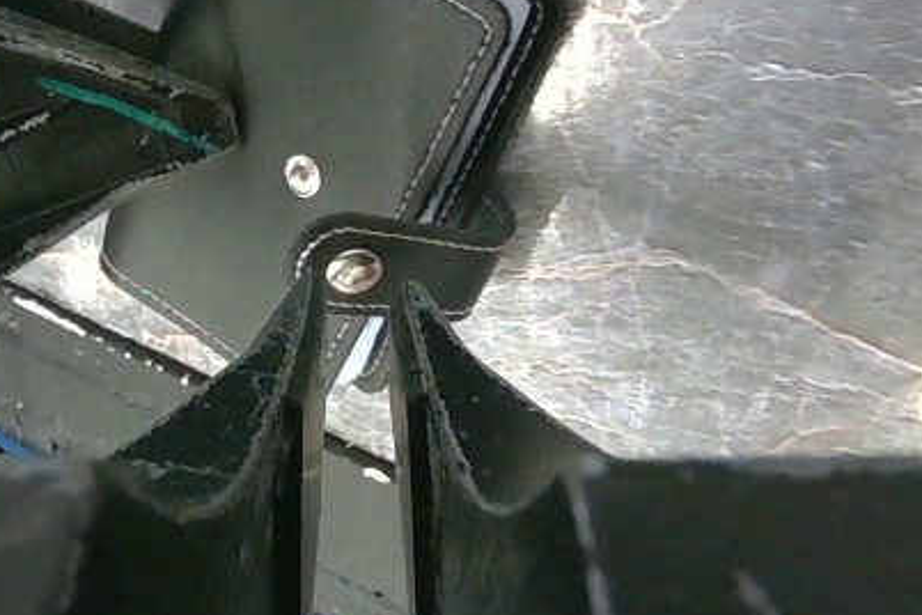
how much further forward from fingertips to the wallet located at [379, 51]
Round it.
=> 4 cm along the approach axis.
